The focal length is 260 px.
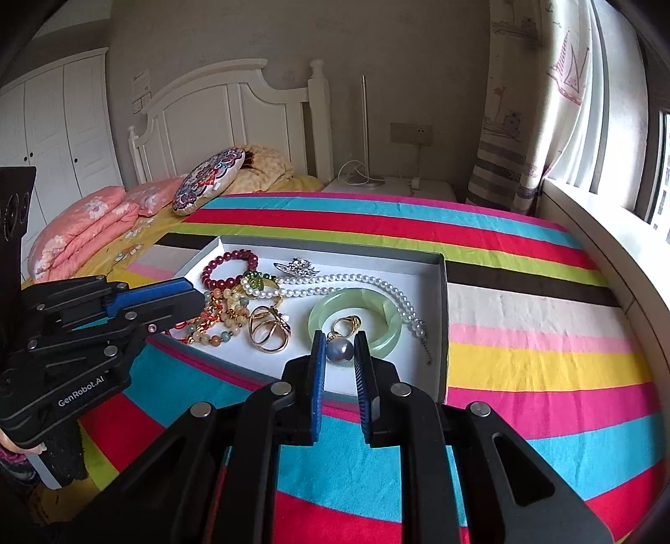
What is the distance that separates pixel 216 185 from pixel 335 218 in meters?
0.628

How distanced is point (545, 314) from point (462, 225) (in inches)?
8.30

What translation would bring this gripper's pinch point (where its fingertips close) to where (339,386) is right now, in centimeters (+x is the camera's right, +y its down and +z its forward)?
(0.1, 4.7, 5.5)

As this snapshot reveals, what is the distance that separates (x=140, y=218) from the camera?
3.468 feet

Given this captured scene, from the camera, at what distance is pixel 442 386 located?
0.150 meters

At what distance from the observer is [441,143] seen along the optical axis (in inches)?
36.27

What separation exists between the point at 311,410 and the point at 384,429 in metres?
0.024

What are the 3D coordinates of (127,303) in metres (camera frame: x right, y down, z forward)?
(-0.121, 0.015, 0.112)

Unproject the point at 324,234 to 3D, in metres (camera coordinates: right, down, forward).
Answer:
(-0.018, -0.062, 0.375)

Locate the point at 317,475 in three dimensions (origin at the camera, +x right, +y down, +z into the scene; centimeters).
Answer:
(-1.2, 12.9, 13.1)

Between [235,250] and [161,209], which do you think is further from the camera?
[161,209]

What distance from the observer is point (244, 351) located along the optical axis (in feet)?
0.702

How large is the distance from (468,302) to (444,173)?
3.126ft

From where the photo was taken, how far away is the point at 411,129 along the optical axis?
36.57 inches

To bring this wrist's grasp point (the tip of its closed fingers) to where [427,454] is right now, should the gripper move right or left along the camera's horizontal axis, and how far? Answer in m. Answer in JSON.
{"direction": "right", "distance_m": 0.022}

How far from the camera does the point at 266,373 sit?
0.196m

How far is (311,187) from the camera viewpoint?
3.374ft

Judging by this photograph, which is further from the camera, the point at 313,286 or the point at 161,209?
the point at 161,209

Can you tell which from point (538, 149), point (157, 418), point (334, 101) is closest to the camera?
point (157, 418)

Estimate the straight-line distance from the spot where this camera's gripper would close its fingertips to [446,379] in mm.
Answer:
78

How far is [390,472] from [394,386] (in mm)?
102

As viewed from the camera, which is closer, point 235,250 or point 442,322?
point 442,322

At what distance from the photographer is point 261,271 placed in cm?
30.8

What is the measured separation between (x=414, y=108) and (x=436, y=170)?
292 mm

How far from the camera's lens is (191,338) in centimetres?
22.1

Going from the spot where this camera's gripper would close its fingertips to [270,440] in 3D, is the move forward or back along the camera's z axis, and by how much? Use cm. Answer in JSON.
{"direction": "back", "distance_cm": 7.2}

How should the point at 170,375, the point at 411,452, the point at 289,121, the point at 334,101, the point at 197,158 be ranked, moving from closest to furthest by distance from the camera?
the point at 411,452 → the point at 170,375 → the point at 334,101 → the point at 289,121 → the point at 197,158
